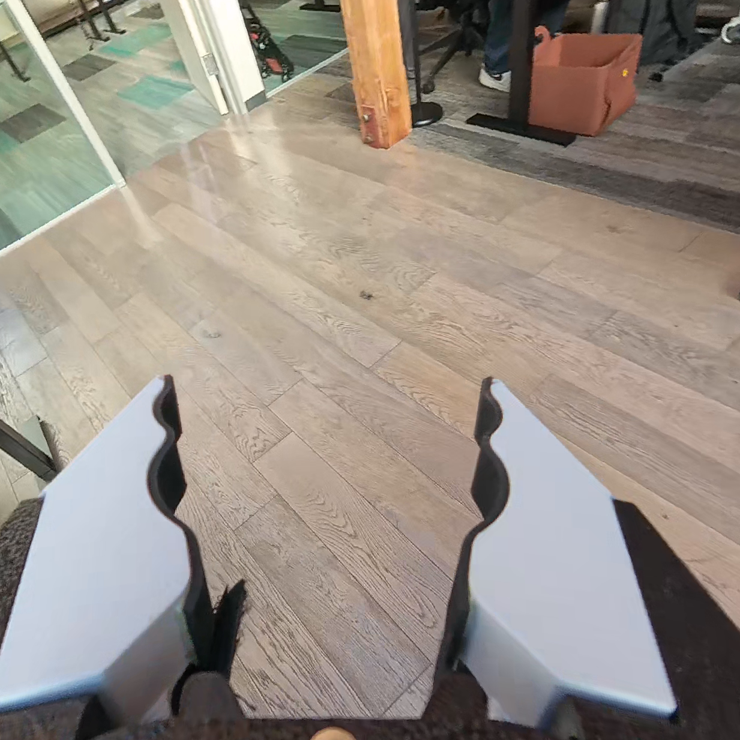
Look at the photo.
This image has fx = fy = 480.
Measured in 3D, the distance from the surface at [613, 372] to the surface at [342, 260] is 111.4 cm.
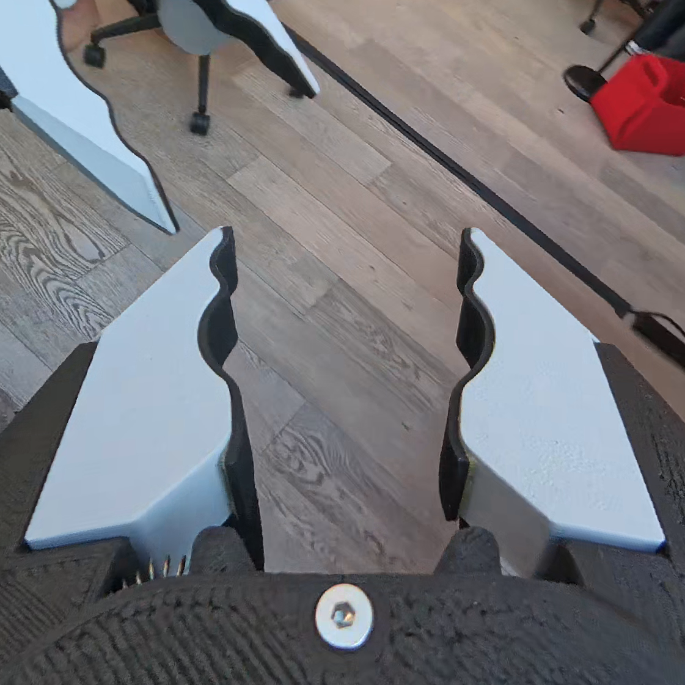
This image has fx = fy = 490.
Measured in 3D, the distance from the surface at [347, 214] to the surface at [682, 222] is 145.4 cm.
